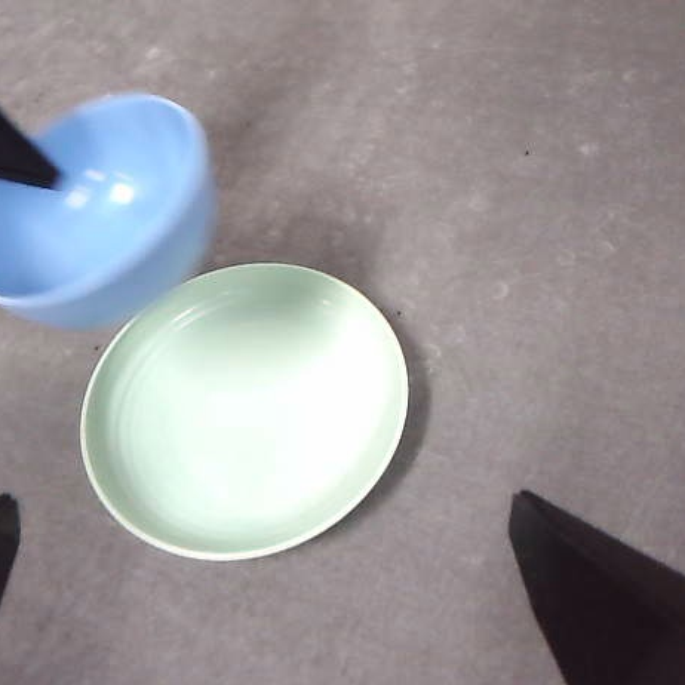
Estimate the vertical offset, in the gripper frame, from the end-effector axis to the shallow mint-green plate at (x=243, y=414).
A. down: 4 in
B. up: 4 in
A.

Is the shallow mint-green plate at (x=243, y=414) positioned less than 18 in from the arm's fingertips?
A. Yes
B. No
A.

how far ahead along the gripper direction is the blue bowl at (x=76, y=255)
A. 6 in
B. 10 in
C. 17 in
B.

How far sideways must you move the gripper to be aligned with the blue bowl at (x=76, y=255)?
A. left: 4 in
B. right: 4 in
A.

